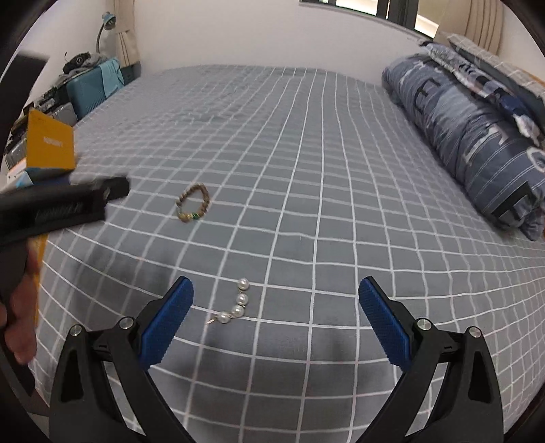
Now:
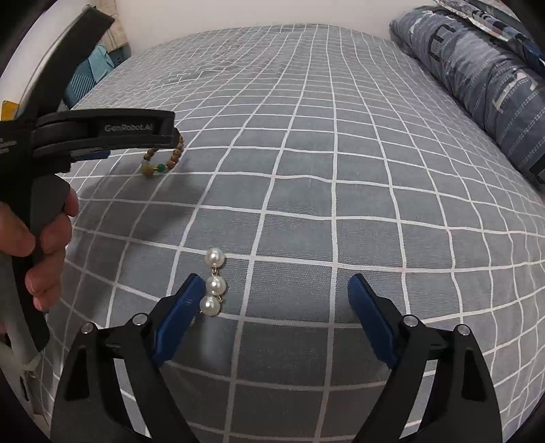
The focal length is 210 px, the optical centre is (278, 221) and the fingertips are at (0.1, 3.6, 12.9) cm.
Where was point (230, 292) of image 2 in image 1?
[251, 305]
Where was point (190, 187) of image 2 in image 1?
[219, 235]
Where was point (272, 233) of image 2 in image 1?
[276, 271]
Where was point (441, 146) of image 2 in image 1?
[403, 205]
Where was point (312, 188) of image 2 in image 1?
[302, 242]
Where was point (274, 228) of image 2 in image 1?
[277, 267]
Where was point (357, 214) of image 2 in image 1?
[329, 260]
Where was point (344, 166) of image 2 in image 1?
[325, 226]
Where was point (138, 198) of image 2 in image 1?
[178, 237]
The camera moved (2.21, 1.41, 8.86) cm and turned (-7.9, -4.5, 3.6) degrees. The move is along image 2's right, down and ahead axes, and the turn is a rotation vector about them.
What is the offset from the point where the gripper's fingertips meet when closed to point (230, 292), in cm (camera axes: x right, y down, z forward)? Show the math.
In image 1: (251, 305)
Lens distortion: small
With the camera's turn undone = (251, 305) rotated by (7.9, 4.5, -3.6) degrees = (273, 274)
Shift in x = 273 - 230 = 43 px
Pixels from centre = 273 - 278 = -5 px
Depth = (focal length * move right - pixels from centre * move ahead) / shift = (210 * 2.21 - (-5) * 8.86) / 43 = (464.1 - (-44.3)) / 43 = 508.4 / 43 = 11.8 cm
Right of the camera: about -2.8 cm
Down from the camera: about 4.2 cm
Offset = (right, down, depth) - fingertips = (-2.8, 4.2, 11.8) - (0.1, 3.6, 12.9) = (-2.9, 0.6, -1.1) cm
Would the fingertips close on that exact spot? maybe
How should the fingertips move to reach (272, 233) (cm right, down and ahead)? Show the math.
In image 1: (276, 271)
Lens distortion: small
With the camera's turn undone = (276, 271) rotated by (7.9, 4.5, -3.6) degrees = (295, 241)
Shift in x = 295 - 272 = 23 px
Pixels from centre = 295 - 278 = 17 px
Depth = (focal length * move right - pixels from centre * move ahead) / shift = (210 * 2.21 - 17 * 8.86) / 23 = (464.1 - 150.62) / 23 = 313.48 / 23 = 13.6 cm
Right of the camera = (x - centre x) * depth / focal length = (272 - 278) * 13.6 / 210 = -0.4 cm
Down from the camera = (y - centre y) * depth / focal length = (233 - 221) * 13.6 / 210 = 0.8 cm
Offset = (right, down, depth) - fingertips = (-0.4, 0.8, 13.6) - (0.1, 3.6, 12.9) = (-0.5, -2.8, 0.7) cm
Would the fingertips close on that exact spot? no
